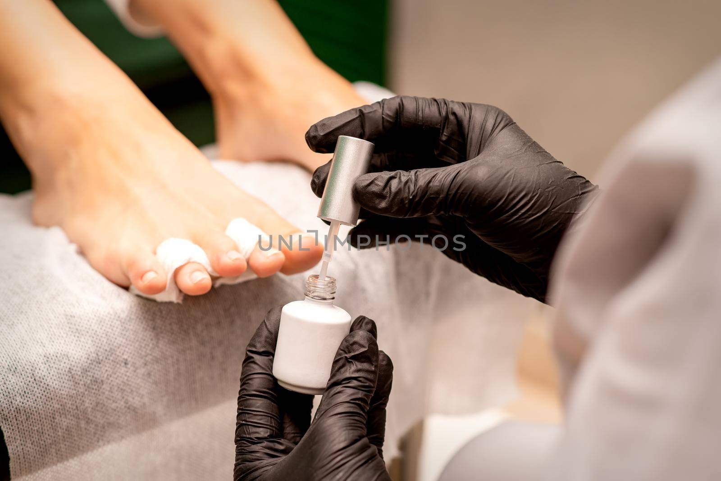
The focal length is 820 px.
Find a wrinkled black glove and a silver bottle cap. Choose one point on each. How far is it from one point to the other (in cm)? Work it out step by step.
Wrinkled black glove: at (459, 185), depth ≈ 32.1 cm
Silver bottle cap: at (344, 180), depth ≈ 31.1 cm
Difference in the image plane ≈ 4.5 cm
Depth difference = 32.1 - 31.1 = 1.0 cm
Total distance = √(difference in the image plane² + depth difference²) = √(4.5² + 1.0²) = 4.6 cm
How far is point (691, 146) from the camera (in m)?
0.20
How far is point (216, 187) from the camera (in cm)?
40.1
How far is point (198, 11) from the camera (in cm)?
47.0
